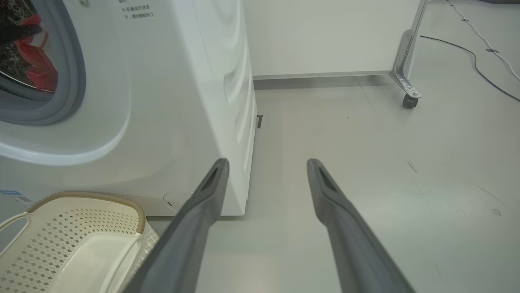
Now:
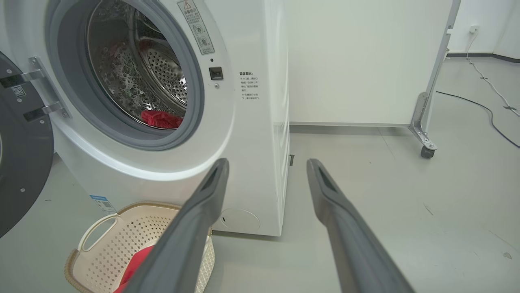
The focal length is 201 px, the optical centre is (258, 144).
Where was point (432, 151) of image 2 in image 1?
[415, 100]
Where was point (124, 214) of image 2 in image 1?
[38, 211]
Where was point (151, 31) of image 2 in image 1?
out of view
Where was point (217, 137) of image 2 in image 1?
[119, 95]
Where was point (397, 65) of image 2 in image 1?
out of view
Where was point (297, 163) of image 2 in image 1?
[265, 125]
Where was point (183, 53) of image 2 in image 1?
out of view
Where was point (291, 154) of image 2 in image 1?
[259, 115]
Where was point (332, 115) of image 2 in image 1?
[305, 65]
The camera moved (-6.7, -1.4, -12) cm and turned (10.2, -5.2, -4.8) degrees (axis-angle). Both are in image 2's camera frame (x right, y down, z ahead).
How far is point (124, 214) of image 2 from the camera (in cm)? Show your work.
In image 1: (38, 211)
Lens distortion: too large to triangulate
Depth by eye ≈ 49.5 cm
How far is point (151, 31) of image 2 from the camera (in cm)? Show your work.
In image 1: out of view, so can't triangulate
Depth by eye ≈ 61.7 cm
